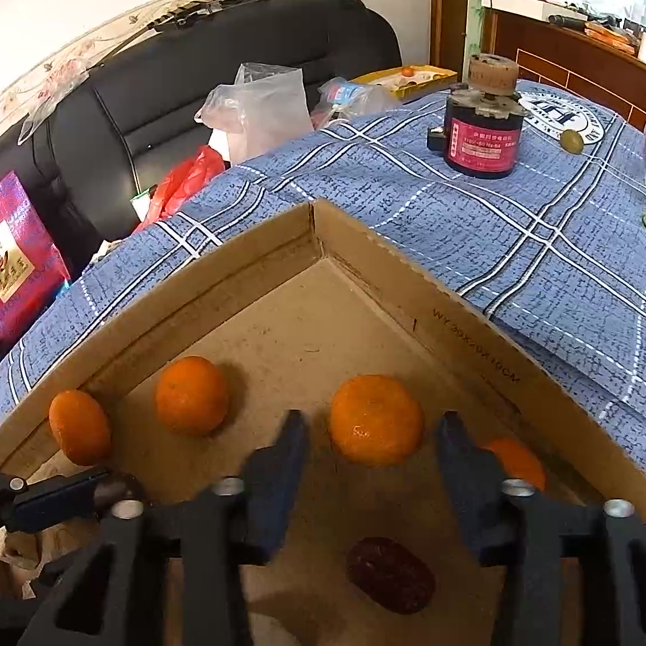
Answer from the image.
After a left-right flip of the image, is the red-labelled jar to the left or right of the orange at 376,428?

left

Someone facing the camera is told to glance toward the red-labelled jar. With 12 o'clock straight ahead, should they glance nearer 3 o'clock or 9 o'clock?

9 o'clock

A laser rangefinder at the camera fires one pulse that strikes both the red date and the red-labelled jar. Does the reflection off the red date come back later?

no

Would a depth camera at this viewpoint give the orange at 376,428 a lesser depth reading than the red-labelled jar?

yes

